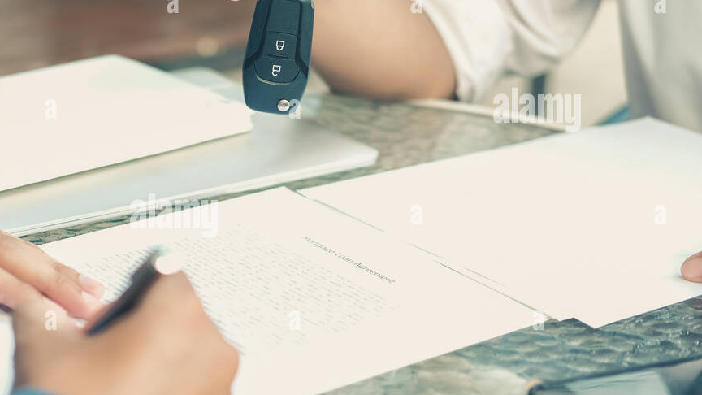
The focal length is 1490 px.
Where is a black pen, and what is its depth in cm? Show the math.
Location: (137, 287)
Opposite edges: (92, 333), (170, 252)
Size in the image = √((170 - 92)² + (333 - 252)²) = 112 px
True size ≈ 4.8 cm
Depth = focal length × true size / size in the image = 1490 × 4.8 / 112 = 63.9 cm
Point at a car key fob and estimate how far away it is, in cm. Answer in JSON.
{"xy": [279, 41], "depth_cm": 90.7}
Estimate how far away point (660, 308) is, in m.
0.752
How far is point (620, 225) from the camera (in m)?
0.834
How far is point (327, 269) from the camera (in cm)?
77.9
